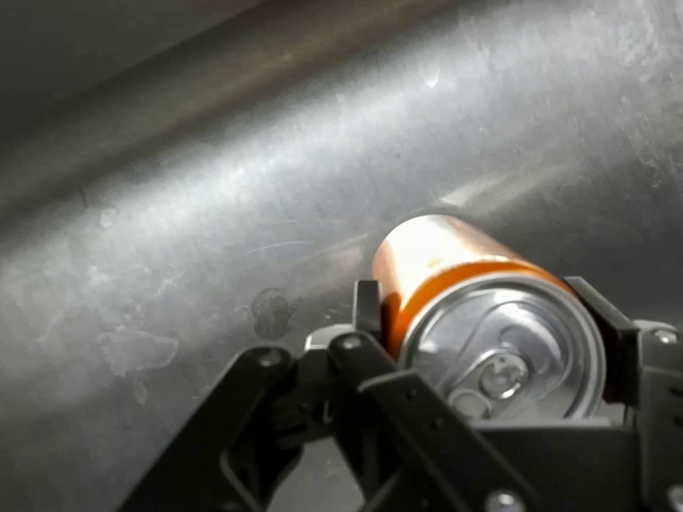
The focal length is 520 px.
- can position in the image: (484, 324)
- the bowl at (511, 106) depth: not found
